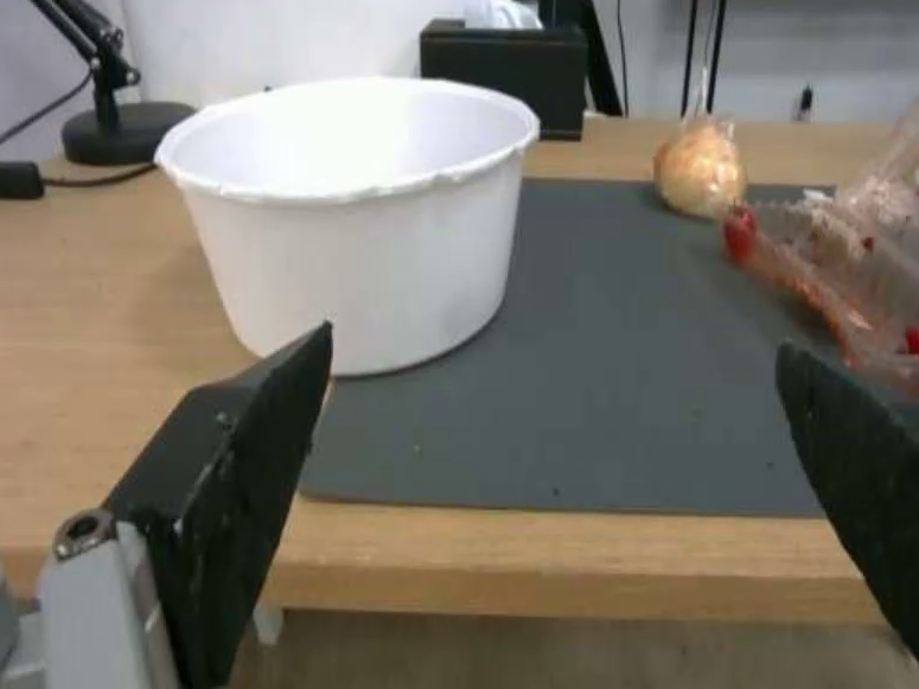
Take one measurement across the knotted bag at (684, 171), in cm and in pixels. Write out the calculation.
Actual span ~ 7.4 cm
Edges: (654, 179), (740, 158)
Apparent span = sqrt((740 - 654)**2 + (179 - 158)**2) = 89 px
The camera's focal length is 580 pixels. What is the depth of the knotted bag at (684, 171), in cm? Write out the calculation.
Distance from the camera = focal length * actual span / apparent span = 580 * 7.4 / 89 = 48.2 cm
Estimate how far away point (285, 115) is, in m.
0.431
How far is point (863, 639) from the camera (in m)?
1.168
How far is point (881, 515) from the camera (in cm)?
9.1
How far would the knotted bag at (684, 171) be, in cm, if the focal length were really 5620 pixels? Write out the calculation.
Distance from the camera = focal length * actual span / apparent span = 5620 * 7.4 / 89 = 467.3 cm
